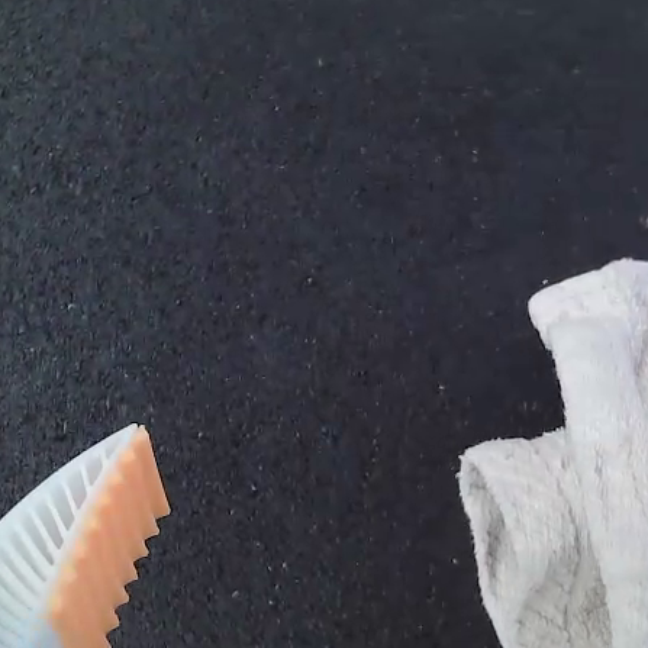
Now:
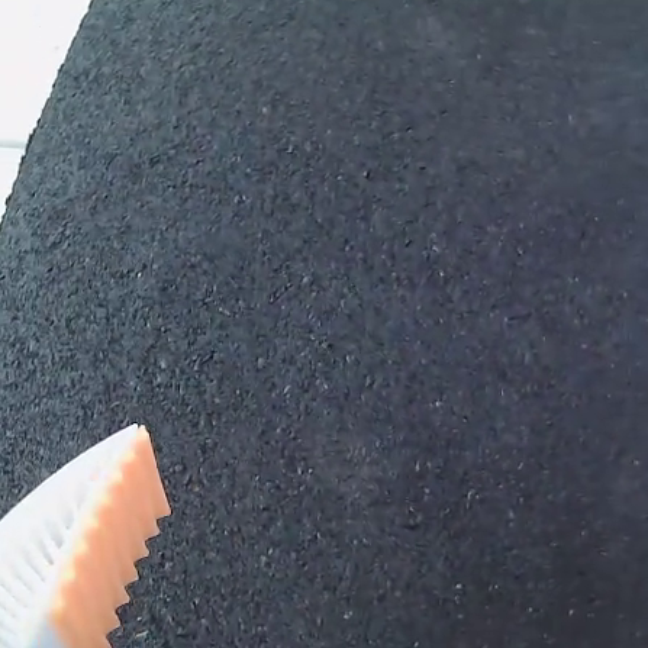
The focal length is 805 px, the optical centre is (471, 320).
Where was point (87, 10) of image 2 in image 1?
out of view
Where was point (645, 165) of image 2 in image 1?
[281, 4]
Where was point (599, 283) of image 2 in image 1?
[224, 140]
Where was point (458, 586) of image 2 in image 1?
hidden
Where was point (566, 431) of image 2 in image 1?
[196, 308]
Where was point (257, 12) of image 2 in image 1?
out of view
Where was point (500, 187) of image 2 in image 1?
[122, 68]
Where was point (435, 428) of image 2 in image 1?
[68, 332]
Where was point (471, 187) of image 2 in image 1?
[94, 77]
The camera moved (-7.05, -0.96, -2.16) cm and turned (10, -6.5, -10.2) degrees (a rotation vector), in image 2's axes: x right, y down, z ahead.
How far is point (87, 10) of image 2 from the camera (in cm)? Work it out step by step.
Same point in image 1: out of view, so can't triangulate
Depth ≈ 23.3 cm
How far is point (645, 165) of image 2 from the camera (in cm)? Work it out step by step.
Same point in image 1: (281, 4)
Lens distortion: too large to triangulate
Depth ≈ 24.2 cm
